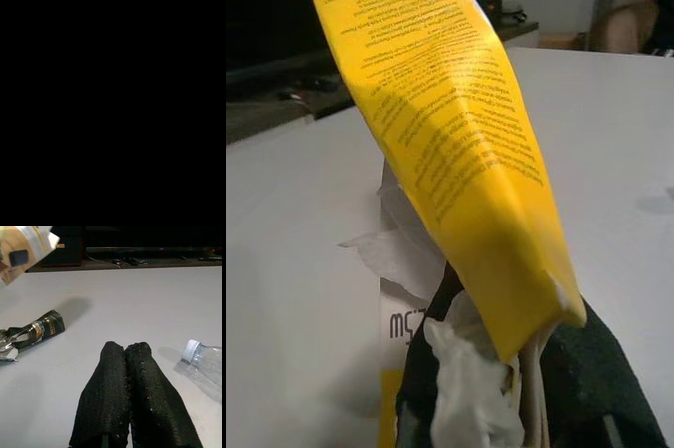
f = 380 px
The camera sees the point at 499,122 at a depth of 8 centimetres.
The yellow bag at pixel 455,159 appears at a camera distance of 7 centimetres.
Comparing the point at 458,19 and the point at 464,292, the smaller distance from the camera belongs to the point at 464,292.
From the lens, the point at 329,402 is about 21 centimetres away.
The point at 436,139 appears at a camera distance of 8 centimetres.
